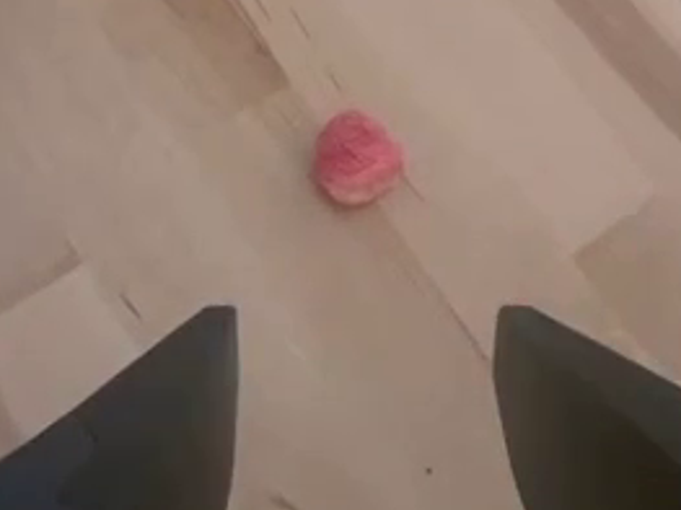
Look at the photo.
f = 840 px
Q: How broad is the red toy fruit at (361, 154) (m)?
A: 0.030 meters
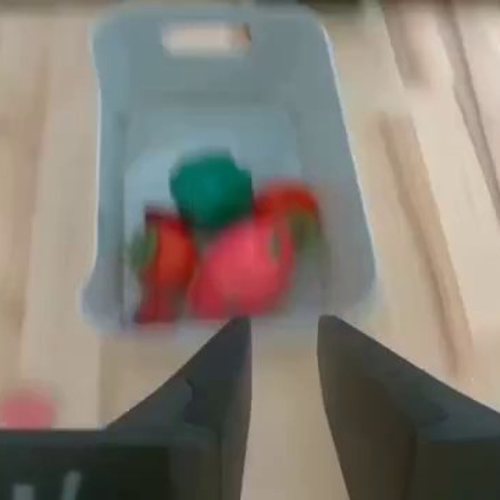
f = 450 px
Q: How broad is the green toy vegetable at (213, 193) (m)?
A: 0.045 meters
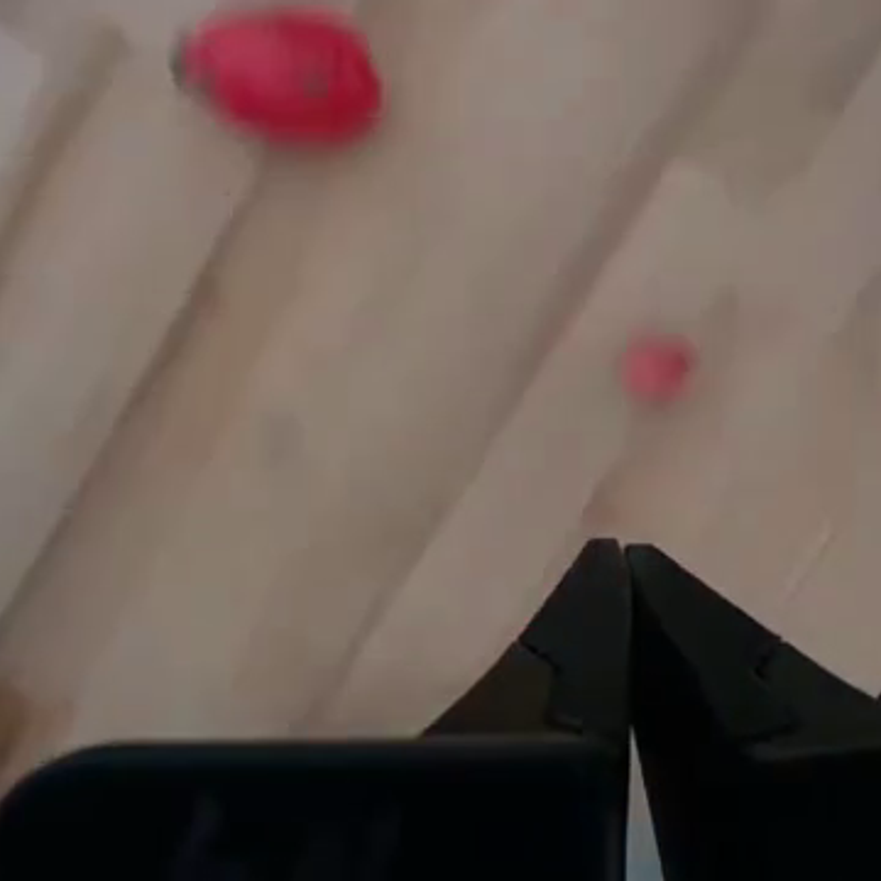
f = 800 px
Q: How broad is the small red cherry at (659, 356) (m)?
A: 0.028 meters
